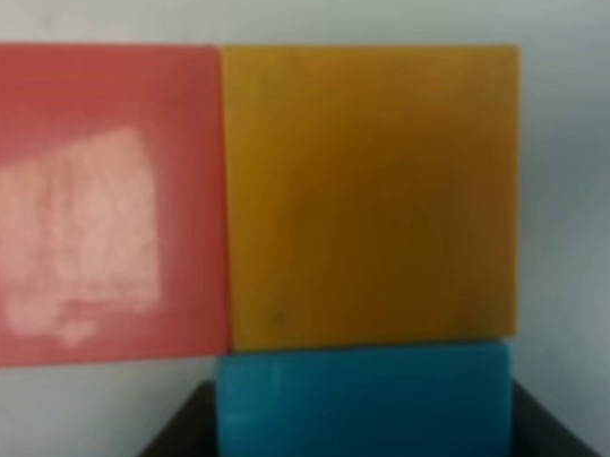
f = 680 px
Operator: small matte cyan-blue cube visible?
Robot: Yep
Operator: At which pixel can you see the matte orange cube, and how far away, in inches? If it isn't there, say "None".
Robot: (370, 198), 3.9 in
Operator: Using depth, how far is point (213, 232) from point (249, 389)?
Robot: Around 0.9 in
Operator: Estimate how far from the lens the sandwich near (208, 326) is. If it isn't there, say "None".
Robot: None
